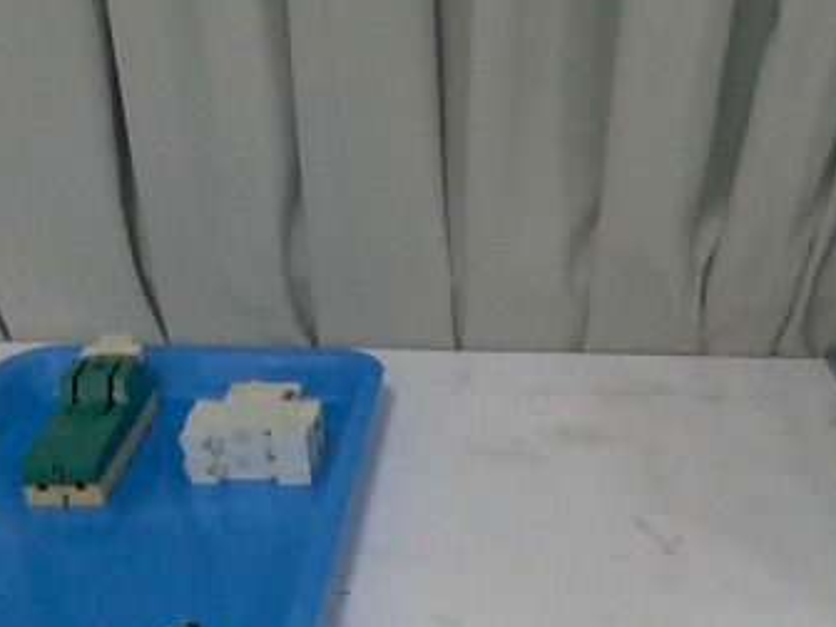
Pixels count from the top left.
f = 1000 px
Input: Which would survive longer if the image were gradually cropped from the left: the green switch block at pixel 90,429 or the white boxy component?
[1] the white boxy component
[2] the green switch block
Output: 1
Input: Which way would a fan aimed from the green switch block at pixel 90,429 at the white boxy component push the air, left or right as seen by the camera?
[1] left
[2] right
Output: 2
